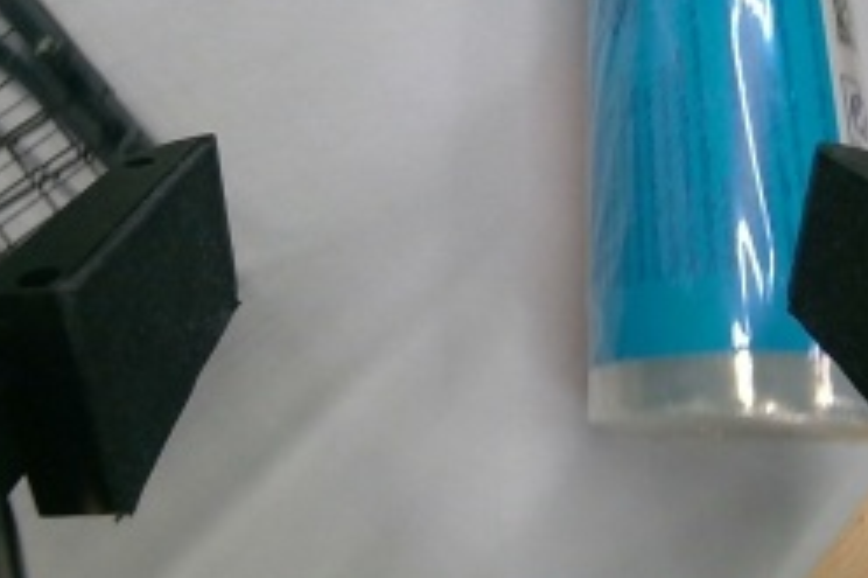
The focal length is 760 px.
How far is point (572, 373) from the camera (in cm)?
18.6
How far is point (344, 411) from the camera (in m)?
0.18
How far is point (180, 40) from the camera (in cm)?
20.6
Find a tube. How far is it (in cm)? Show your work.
Location: (719, 99)
Opposite edges: (593, 110), (866, 110)
Apparent size = 866 - 593 = 273 px
Actual size ≈ 5.5 cm
Distance from the camera = focal length · actual size / apparent size = 760 · 5.5 / 273 = 15.3 cm
